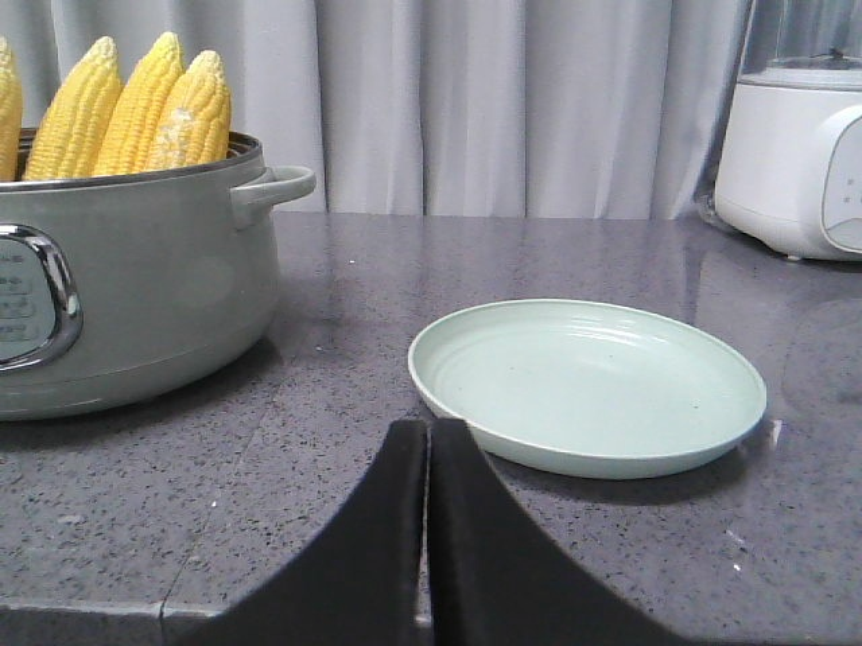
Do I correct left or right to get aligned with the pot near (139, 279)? left
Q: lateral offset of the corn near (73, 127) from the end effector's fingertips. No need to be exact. left 9 inches
